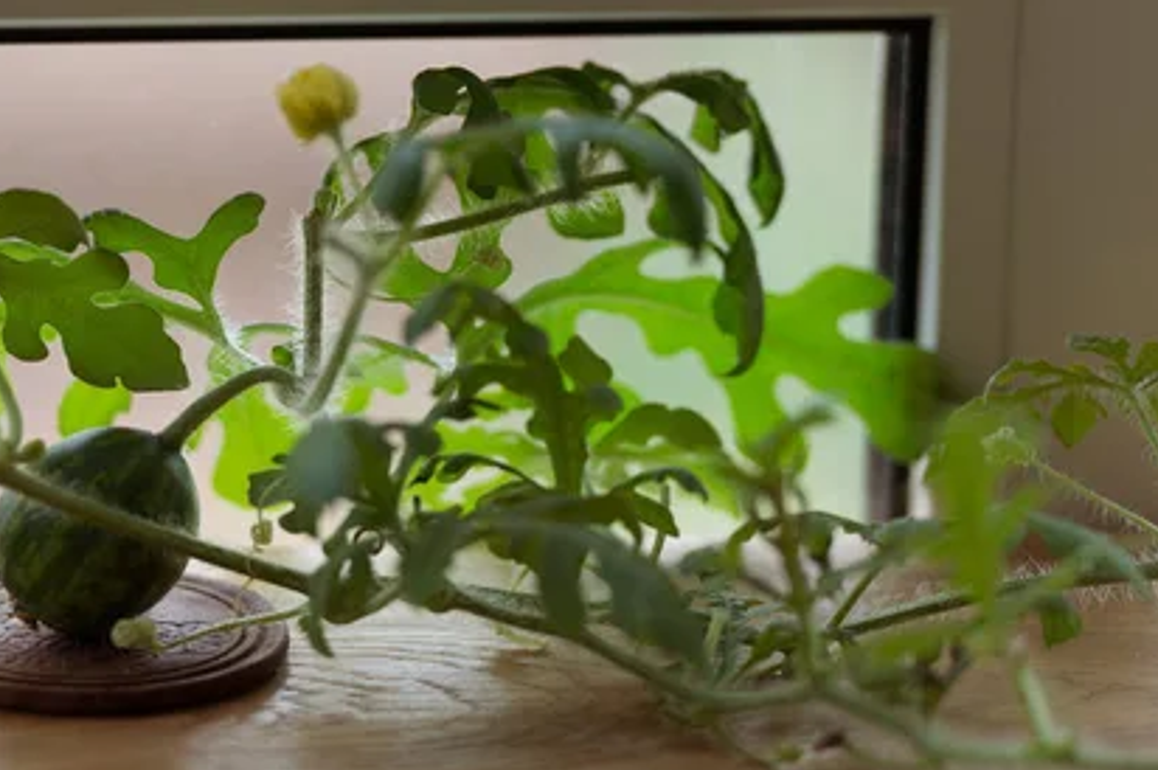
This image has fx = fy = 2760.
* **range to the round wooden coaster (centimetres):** 66
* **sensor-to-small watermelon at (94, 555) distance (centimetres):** 66
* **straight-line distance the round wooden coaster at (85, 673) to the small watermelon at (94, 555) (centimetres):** 3
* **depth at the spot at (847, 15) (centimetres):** 80
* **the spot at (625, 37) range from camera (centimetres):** 82
